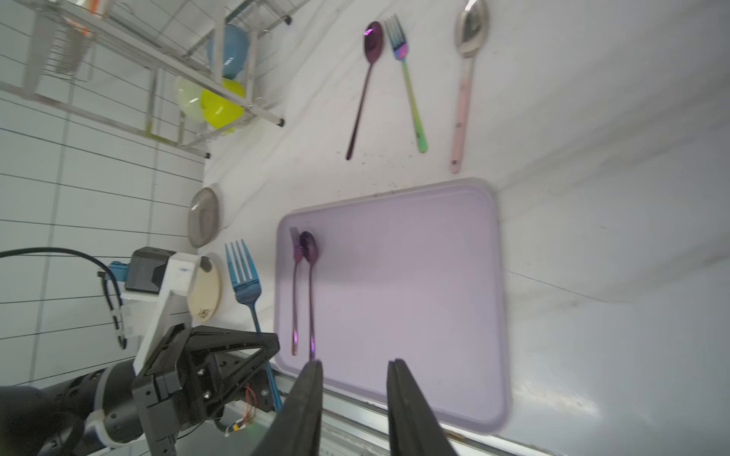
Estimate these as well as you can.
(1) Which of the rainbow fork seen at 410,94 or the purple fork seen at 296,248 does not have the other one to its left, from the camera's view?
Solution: the purple fork
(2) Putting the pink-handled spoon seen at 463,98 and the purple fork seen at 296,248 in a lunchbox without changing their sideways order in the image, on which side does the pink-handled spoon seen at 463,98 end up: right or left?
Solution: right
